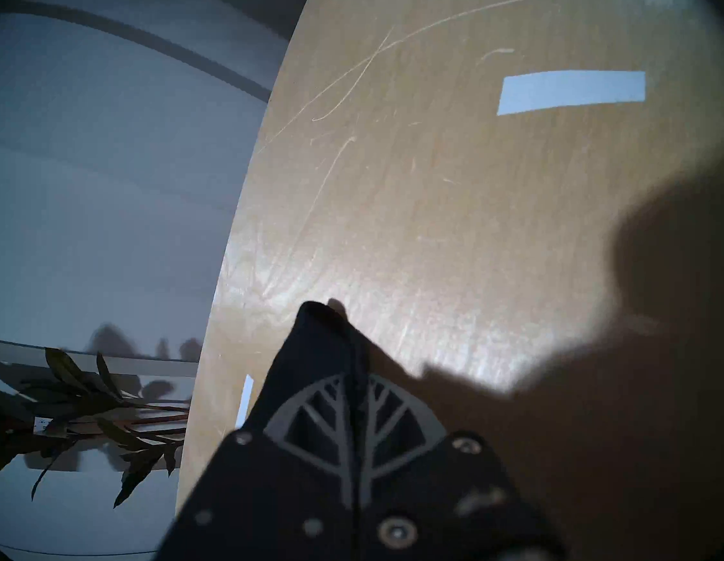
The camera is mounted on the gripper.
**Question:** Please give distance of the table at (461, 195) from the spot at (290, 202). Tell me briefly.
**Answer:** My estimate is 0.115 m.

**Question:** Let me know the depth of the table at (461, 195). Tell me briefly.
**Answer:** Depth: 0.102 m.

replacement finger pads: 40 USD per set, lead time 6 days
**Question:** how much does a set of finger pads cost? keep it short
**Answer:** 40 USD per set

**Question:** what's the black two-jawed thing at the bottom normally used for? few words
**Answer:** Gripping and picking up objects

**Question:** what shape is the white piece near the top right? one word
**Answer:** Rectangle

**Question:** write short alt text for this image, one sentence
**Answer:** A black gripper over a scratched wooden surface with white strips on it and a leafy plant off to the side.

